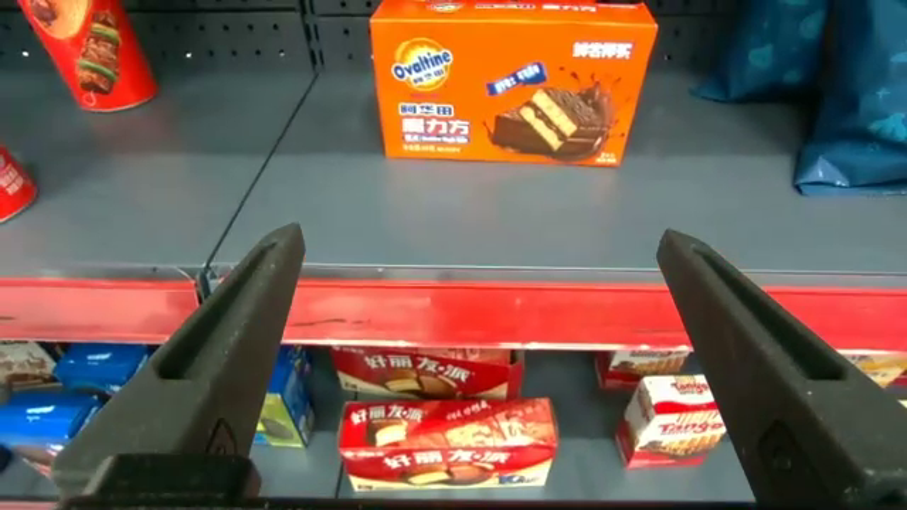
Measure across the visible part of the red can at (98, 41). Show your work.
Real size ≈ 6.7 cm
Edge pixels: (56, 63), (131, 26)
Apparent size = sqrt((131 - 56)^2 + (63 - 26)^2) = 84 px
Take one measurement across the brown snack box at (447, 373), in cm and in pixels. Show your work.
Real size ≈ 24.2 cm
Edge pixels: (337, 372), (521, 375)
Apparent size = sqrt((521 - 337)^2 + (375 - 372)^2) = 184 px
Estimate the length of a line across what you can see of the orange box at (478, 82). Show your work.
Real size ≈ 18.6 cm
Edge pixels: (377, 82), (642, 82)
Apparent size = 642 - 377 = 265 px
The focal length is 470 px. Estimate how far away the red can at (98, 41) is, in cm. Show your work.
Distance = focal length * real size / apparent size = 470 * 6.7 / 84 = 37.5 cm
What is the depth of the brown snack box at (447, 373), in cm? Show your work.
Distance = focal length * real size / apparent size = 470 * 24.2 / 184 = 61.8 cm
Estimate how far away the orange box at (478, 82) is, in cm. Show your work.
Distance = focal length * real size / apparent size = 470 * 18.6 / 265 = 33.0 cm
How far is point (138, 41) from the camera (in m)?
0.428
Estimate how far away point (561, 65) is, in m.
0.319
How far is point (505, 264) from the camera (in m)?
0.273
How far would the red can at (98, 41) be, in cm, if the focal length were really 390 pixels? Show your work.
Distance = focal length * real size / apparent size = 390 * 6.7 / 84 = 31.1 cm
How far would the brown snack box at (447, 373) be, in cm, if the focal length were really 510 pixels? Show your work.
Distance = focal length * real size / apparent size = 510 * 24.2 / 184 = 67.1 cm
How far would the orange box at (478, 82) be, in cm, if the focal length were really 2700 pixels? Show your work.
Distance = focal length * real size / apparent size = 2700 * 18.6 / 265 = 189.5 cm
